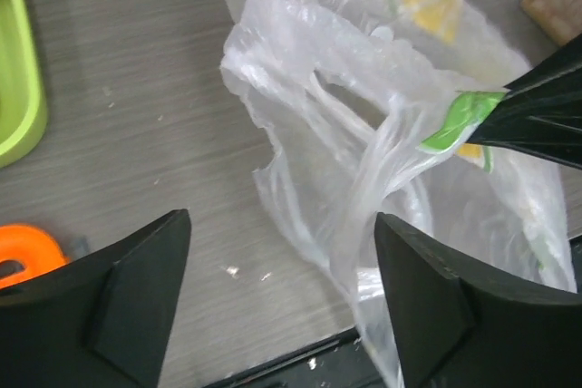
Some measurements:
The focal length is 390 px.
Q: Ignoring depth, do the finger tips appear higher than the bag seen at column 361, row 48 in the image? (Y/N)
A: N
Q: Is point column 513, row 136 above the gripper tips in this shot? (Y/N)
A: Y
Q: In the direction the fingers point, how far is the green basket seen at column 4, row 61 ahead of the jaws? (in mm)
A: 285 millimeters
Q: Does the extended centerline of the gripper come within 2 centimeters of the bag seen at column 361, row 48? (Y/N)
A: N
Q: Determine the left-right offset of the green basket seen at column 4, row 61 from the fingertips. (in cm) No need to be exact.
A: left: 31 centimeters
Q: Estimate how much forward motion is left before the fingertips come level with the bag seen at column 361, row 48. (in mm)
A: 84 millimeters
